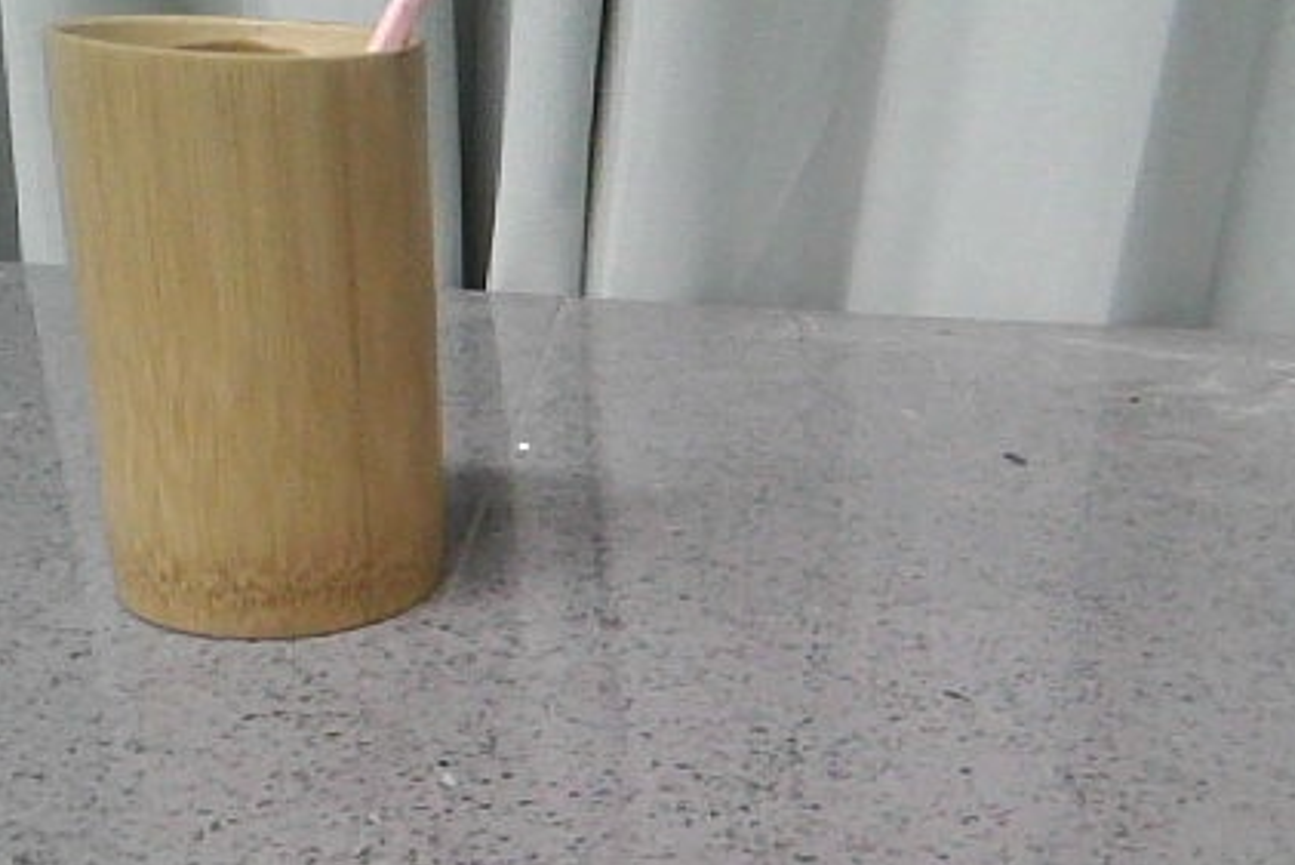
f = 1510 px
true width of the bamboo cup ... 7.3 cm
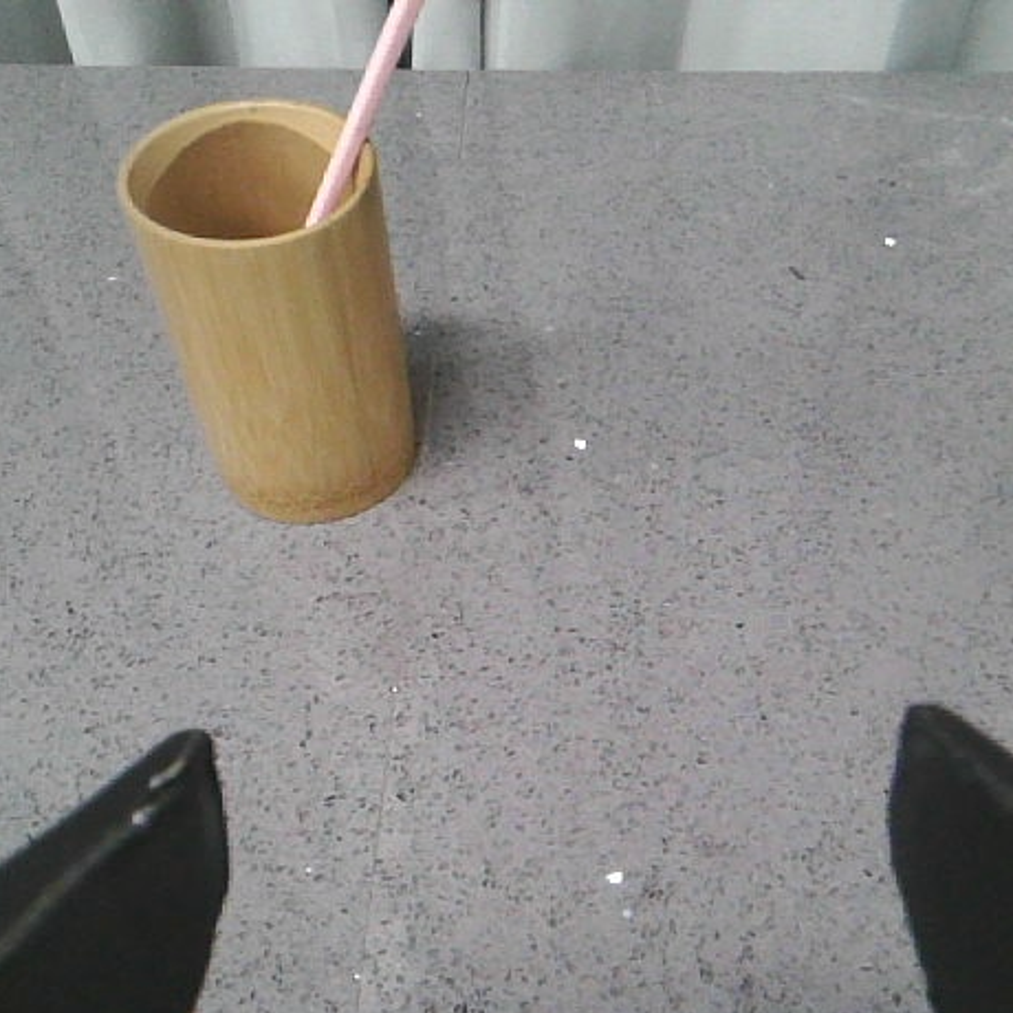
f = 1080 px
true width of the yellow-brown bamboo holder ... 7.1 cm
